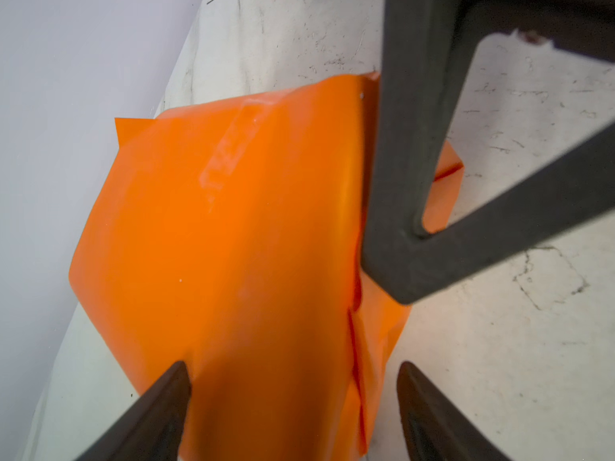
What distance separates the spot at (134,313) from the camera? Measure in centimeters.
12.3 centimeters
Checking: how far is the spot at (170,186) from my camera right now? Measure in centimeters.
13.2 centimeters
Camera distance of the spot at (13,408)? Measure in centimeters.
32.4 centimeters
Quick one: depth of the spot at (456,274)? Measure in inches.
2.2 inches
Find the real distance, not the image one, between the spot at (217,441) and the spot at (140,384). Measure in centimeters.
5.1 centimeters
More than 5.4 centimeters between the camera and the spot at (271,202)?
yes
